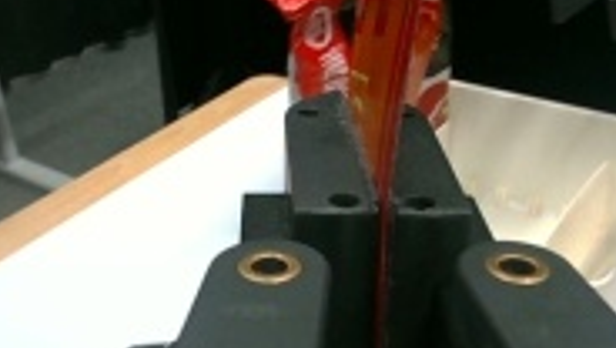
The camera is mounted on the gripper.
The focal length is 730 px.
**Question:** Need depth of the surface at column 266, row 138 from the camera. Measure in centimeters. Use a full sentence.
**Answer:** Seen from the camera, the surface at column 266, row 138 lies at a depth of 69 cm.

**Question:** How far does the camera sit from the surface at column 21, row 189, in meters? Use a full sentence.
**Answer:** From the viewpoint of this photo, the surface at column 21, row 189 is 1.94 m away.

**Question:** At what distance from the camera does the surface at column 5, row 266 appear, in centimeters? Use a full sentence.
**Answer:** In camera coordinates, the surface at column 5, row 266 has a depth of 53 cm.

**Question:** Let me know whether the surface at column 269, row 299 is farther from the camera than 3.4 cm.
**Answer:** yes

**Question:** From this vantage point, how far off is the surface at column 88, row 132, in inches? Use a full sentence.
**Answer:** From where the picture was taken, the surface at column 88, row 132 is about 87 in away.

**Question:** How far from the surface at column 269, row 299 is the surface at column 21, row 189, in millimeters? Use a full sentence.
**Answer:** From the surface at column 21, row 189 to the surface at column 269, row 299 it is 2020 mm.

